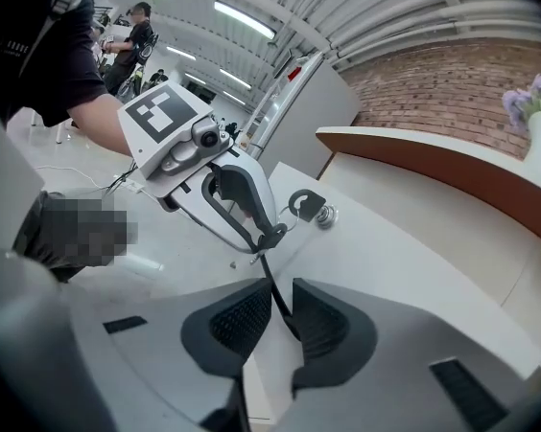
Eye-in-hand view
Question: Can you tell how far pixel x=390, y=203 is from the camera?
Answer: 15.1 centimeters

Question: From this vantage point, how far off is pixel x=235, y=170?
Answer: 15.7 centimeters

Question: Let me check the distance from pixel x=390, y=203 to pixel x=256, y=124.
Answer: 223.6 centimeters

